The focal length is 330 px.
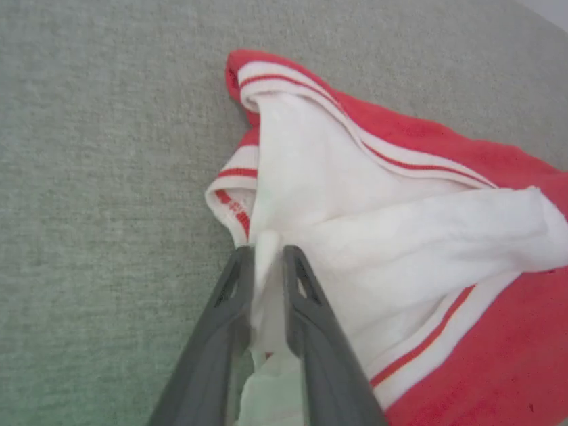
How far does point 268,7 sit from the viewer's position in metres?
0.155

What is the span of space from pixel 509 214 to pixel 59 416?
0.170 m

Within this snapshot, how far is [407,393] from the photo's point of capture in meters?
0.126

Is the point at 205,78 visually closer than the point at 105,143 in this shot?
No

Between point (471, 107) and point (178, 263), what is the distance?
19.1 centimetres

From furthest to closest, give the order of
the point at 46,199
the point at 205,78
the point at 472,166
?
the point at 472,166 → the point at 205,78 → the point at 46,199

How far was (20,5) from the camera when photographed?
10.9 centimetres

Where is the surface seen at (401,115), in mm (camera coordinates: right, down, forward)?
(56, -47, 159)

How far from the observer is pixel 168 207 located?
4.27 inches

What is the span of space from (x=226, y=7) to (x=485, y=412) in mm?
213

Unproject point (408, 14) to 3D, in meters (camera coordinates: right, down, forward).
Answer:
(0.078, -0.124, 0.204)

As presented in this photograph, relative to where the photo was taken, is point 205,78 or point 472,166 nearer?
point 205,78

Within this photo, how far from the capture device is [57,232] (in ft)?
0.307

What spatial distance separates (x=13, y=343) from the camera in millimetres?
84

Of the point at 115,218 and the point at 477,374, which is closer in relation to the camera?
the point at 115,218

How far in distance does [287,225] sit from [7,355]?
0.275 ft

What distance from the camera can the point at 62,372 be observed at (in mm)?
87

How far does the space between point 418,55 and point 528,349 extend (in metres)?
0.172

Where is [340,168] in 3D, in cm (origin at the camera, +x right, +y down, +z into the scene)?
(2.2, -1.7, 12.8)

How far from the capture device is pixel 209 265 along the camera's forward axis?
110 mm

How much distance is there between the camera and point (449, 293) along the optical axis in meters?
0.143

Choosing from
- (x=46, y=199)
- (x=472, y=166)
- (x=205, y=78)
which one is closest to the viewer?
(x=46, y=199)

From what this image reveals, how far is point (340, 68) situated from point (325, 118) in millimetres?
50
